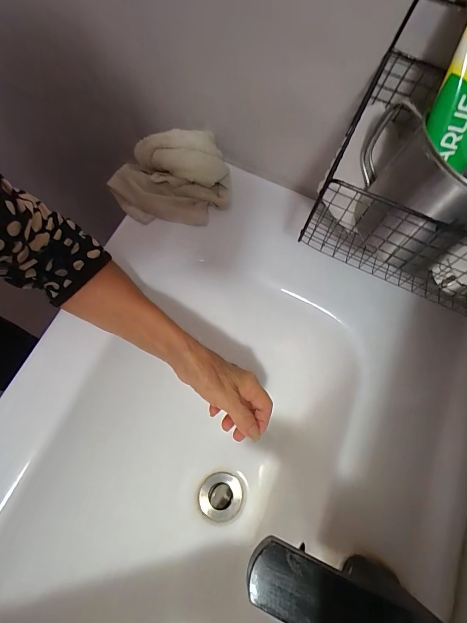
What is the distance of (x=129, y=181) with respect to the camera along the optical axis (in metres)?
0.424

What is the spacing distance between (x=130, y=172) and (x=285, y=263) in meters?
0.225

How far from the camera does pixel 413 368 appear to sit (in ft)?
1.307

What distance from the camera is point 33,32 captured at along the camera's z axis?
17.91 inches

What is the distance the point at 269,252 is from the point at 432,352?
8.87 inches

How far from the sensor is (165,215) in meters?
0.435

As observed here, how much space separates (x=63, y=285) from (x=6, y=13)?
1.315ft

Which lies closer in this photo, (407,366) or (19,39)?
(407,366)

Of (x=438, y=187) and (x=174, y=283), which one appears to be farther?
(x=174, y=283)

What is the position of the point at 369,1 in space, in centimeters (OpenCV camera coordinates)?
(10.2, -23.2, 25.3)

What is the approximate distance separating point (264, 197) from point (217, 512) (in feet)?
1.417

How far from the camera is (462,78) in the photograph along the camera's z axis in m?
0.220

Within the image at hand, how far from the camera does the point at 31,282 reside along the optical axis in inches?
13.72

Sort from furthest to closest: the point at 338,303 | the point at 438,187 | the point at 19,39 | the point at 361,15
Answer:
the point at 19,39
the point at 338,303
the point at 361,15
the point at 438,187

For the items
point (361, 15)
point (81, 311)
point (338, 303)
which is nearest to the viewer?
point (361, 15)

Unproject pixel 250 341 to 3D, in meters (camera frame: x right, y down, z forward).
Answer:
(0.024, 0.041, 0.466)

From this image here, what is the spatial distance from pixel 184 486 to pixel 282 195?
0.423m

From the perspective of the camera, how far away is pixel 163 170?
423mm

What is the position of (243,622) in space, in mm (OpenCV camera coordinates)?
(12, 360, 392)

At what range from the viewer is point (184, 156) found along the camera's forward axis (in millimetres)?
411

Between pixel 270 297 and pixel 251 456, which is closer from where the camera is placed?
pixel 270 297

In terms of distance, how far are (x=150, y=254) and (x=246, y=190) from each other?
0.153 metres

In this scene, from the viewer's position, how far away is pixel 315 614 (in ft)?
0.749
